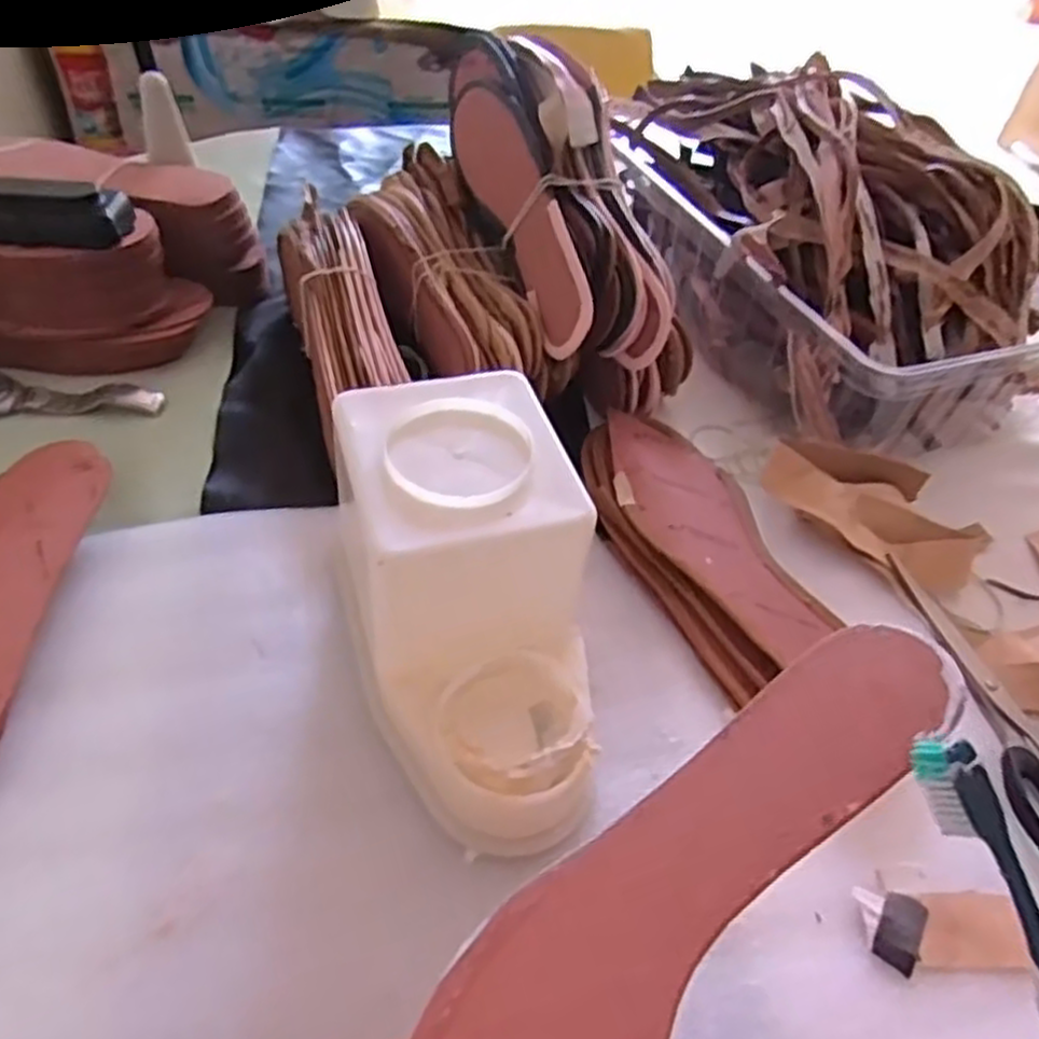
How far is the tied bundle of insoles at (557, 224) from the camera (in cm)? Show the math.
Edges: (491, 34), (637, 414)
Real span ~ 28.2 cm
Span in pixels = sqrt((637 - 491)**2 + (414 - 34)**2) = 407 px
Focal length ~ 820 px
Depth = focal length * real span / span in pixels = 820 * 28.2 / 407 = 56.8 cm
